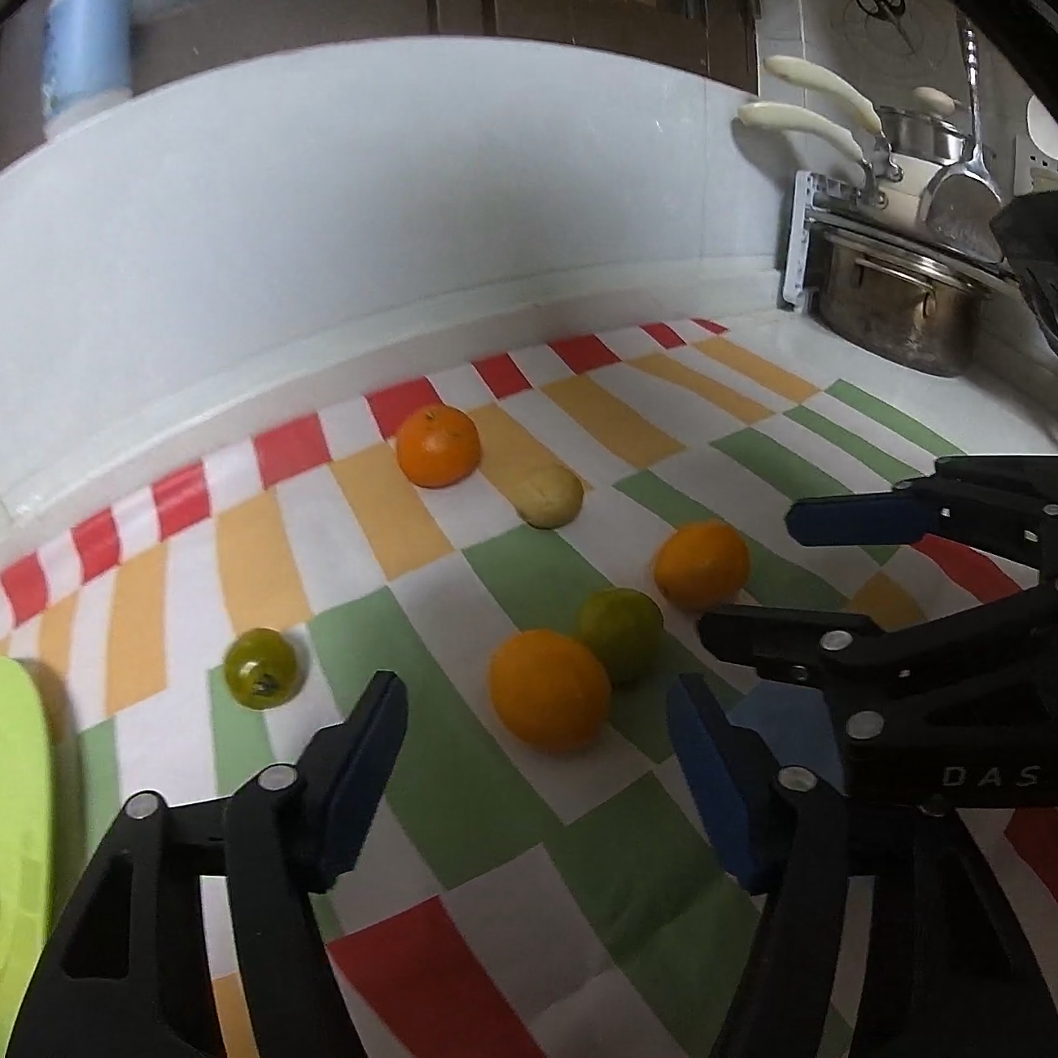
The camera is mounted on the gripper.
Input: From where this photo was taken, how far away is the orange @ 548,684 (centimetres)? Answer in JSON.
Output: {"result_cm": 12.9}
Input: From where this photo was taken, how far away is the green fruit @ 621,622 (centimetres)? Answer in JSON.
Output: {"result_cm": 14.7}
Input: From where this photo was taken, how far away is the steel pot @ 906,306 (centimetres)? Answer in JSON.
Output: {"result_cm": 33.1}
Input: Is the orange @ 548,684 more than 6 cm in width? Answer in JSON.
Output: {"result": false}
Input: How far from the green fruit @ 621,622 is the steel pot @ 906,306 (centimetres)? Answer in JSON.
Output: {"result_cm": 44.9}
